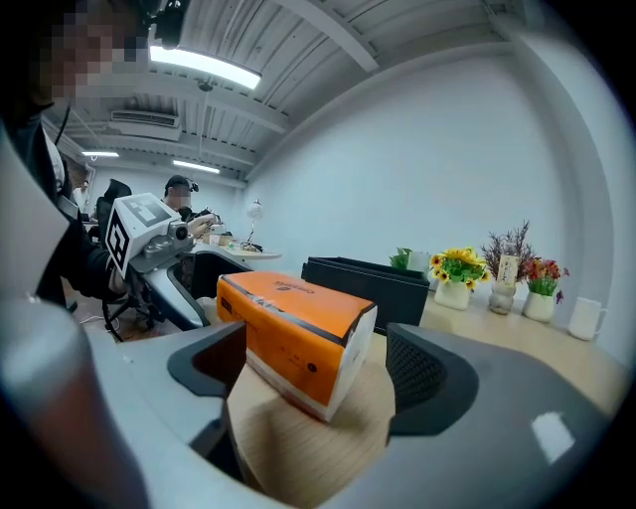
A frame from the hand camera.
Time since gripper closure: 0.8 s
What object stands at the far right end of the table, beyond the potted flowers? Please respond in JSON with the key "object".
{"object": "white mug"}
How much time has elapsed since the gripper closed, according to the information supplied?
0.8 seconds
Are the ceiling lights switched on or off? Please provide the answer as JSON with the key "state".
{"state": "on"}
Which object, the pack located at (293, 323) or pixel (313, 242), has more distance to the camera?
Pixel (313, 242).
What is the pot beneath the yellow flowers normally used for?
It is normally used for holding plants or flowers.
